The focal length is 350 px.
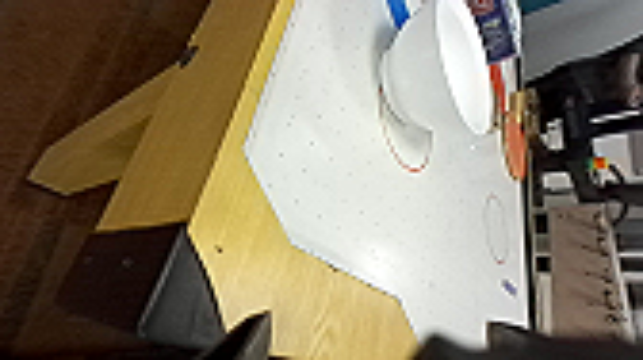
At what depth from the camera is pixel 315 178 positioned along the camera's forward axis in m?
0.284

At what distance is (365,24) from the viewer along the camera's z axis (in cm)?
37.0

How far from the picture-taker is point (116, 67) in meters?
0.898

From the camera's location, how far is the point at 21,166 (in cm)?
73.7

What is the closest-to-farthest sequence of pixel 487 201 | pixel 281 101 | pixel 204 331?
pixel 204 331
pixel 281 101
pixel 487 201

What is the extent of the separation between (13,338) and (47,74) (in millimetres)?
567

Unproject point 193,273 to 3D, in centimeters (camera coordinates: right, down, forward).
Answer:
(-6.3, 4.6, 17.0)

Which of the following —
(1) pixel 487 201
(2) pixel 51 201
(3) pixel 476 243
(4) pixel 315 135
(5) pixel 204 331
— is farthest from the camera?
(2) pixel 51 201

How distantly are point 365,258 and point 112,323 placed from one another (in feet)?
0.633

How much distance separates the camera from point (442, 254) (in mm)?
449

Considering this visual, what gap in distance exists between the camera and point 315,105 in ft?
0.971

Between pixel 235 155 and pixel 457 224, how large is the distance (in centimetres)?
40.1

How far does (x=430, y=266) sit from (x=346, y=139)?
204 mm

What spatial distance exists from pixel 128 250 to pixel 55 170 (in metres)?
0.624

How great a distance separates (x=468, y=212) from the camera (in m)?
0.548

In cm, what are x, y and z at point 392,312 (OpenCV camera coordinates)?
(6.3, 11.8, 31.0)

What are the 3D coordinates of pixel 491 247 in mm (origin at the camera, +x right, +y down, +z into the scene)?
(301, 118, 613)

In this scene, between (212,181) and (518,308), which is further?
(518,308)

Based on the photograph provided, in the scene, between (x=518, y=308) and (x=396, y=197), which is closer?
(x=396, y=197)

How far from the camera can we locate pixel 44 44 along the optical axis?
79.7cm

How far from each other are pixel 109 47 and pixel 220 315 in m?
0.962

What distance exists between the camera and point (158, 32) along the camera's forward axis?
0.996 m

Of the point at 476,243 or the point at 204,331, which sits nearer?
the point at 204,331
